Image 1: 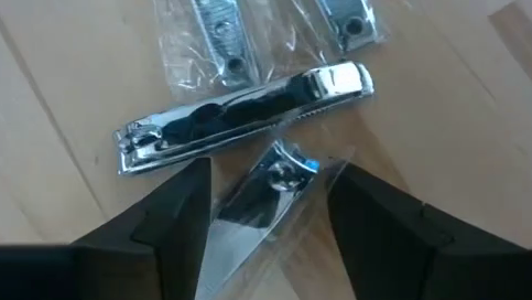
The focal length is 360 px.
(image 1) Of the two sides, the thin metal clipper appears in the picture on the left.
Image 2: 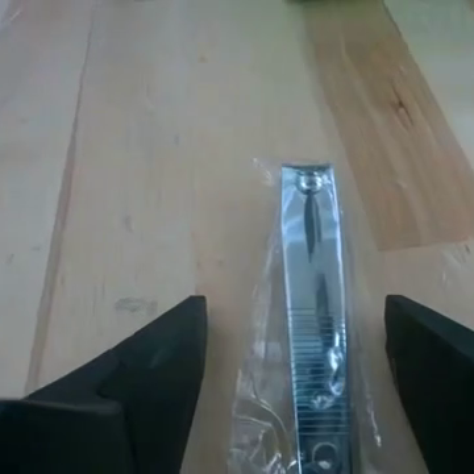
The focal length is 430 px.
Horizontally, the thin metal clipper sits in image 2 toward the right.
